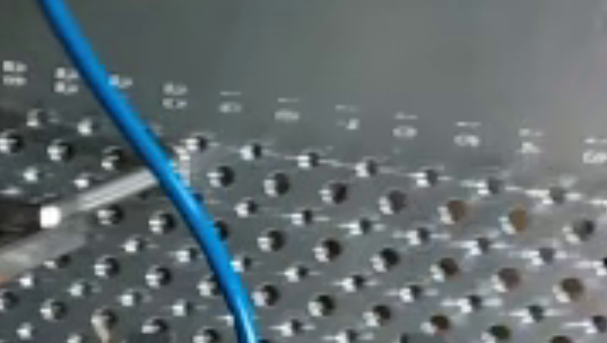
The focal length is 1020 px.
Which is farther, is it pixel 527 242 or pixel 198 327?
pixel 198 327

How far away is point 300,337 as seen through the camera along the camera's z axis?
355mm

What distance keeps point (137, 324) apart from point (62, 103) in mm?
83

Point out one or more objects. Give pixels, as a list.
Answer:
- blue cable (110, 89)

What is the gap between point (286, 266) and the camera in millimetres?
353

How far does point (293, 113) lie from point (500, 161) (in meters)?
0.070

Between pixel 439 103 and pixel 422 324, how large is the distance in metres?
0.075

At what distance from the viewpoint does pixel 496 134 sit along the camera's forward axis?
331 millimetres

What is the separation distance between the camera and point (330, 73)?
34.0cm

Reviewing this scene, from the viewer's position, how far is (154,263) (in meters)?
0.362

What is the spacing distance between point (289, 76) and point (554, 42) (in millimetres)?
85

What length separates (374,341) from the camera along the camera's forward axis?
350 millimetres

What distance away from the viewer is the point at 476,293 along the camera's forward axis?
34.0cm

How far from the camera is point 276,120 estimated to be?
34.6 cm

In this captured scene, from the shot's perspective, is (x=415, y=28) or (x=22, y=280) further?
(x=22, y=280)

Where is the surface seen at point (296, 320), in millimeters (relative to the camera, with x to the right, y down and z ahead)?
(-2, 52, 356)

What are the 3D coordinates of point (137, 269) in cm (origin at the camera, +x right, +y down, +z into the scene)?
(-6.0, 3.5, 36.4)
